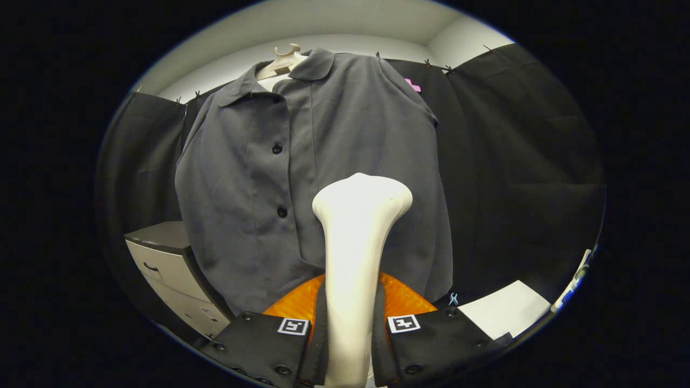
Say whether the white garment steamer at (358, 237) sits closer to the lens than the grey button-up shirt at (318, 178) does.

Yep.

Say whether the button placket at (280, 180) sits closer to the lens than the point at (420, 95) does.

Yep.

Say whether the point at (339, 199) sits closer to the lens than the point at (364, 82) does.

Yep.

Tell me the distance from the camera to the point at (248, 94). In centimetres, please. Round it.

Around 21 centimeters.

